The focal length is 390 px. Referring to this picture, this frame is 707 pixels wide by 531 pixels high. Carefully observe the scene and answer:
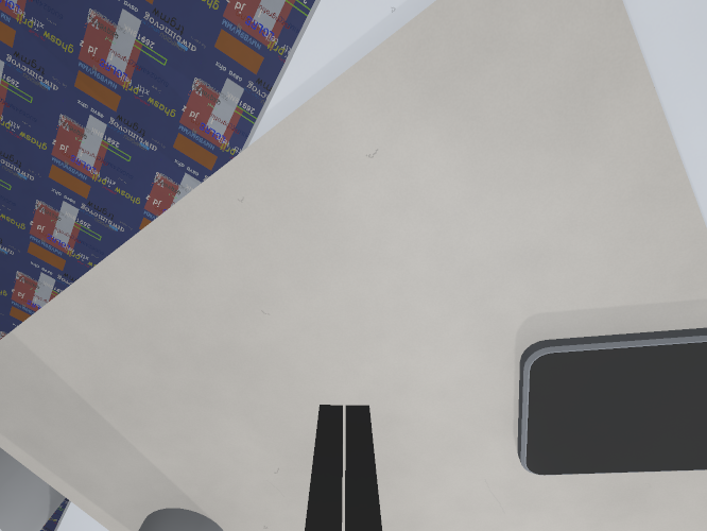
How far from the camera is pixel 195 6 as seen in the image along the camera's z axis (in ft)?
2.270

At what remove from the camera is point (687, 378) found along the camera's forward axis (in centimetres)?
16.1

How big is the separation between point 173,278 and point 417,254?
0.106 meters

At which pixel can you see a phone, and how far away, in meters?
(626, 403), 0.168 meters

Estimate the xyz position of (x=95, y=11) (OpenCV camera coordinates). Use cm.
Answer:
(-47.6, -46.8, 70.5)

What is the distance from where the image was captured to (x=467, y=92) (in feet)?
0.430

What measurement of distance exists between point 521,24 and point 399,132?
0.049 m

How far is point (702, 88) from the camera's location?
0.422 feet

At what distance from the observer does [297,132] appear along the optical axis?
0.140 metres

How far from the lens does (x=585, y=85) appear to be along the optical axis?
0.128 metres

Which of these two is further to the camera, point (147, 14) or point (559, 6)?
point (147, 14)

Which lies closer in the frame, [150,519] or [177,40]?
[150,519]

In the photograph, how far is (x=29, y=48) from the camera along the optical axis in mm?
738

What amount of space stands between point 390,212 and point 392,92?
42mm

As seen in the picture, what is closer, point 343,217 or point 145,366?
point 343,217

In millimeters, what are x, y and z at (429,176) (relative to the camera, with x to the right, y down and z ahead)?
(28, -33, 143)

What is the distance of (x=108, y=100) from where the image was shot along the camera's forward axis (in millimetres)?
767

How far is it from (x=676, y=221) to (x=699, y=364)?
2.43 inches
